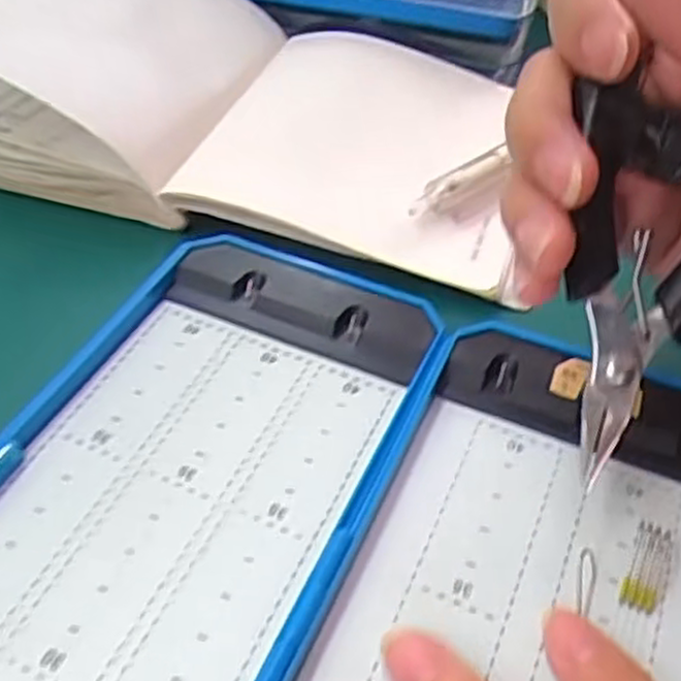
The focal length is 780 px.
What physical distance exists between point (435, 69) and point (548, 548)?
8.66 inches

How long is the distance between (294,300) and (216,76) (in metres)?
0.126

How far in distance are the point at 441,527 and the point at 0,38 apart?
0.212m

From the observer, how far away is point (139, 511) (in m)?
0.189

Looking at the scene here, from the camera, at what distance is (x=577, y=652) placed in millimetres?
160

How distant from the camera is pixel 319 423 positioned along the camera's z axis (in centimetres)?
20.9

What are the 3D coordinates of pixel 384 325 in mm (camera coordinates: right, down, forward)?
(13, -4, 230)

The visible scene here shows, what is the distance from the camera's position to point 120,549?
0.182m

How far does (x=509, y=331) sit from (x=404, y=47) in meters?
0.164

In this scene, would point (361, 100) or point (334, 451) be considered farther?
point (361, 100)

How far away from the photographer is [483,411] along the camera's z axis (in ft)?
0.696

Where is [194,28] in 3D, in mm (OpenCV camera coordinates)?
(-59, -127, 319)

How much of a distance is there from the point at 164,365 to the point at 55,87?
0.342ft

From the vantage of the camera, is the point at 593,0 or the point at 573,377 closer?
the point at 593,0

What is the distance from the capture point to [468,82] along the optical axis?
33.1cm

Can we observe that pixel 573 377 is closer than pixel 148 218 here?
Yes

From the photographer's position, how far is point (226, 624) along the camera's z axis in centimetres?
17.1

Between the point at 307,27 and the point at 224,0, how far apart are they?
0.038 meters

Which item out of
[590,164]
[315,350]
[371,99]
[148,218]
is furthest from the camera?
[371,99]

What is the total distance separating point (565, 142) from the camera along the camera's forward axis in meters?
0.163

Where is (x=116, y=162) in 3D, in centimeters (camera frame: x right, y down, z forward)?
(-7.3, -5.8, 25.7)

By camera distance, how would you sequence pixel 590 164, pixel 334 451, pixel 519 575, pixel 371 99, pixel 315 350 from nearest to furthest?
1. pixel 590 164
2. pixel 519 575
3. pixel 334 451
4. pixel 315 350
5. pixel 371 99

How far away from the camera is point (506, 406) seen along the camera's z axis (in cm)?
21.2
